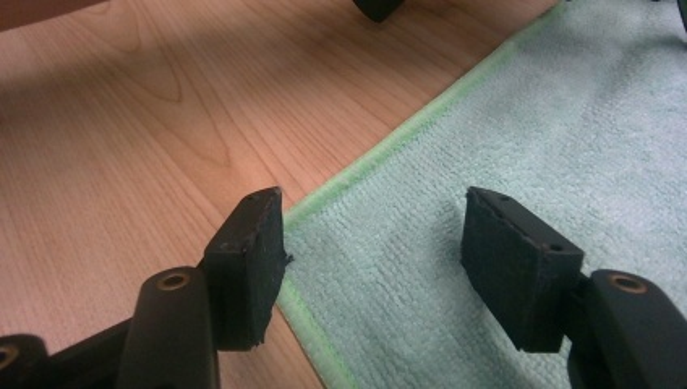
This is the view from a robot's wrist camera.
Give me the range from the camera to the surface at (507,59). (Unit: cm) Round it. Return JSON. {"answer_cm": 15}
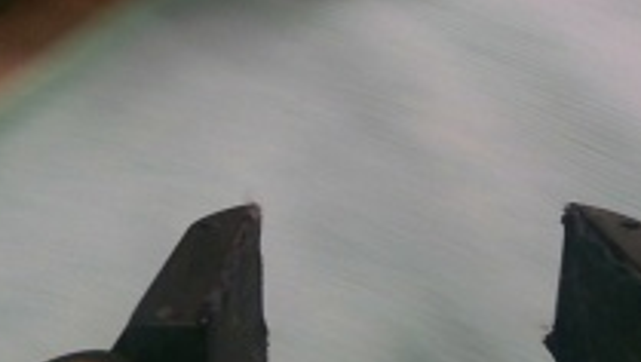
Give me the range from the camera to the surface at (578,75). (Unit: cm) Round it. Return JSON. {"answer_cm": 19}
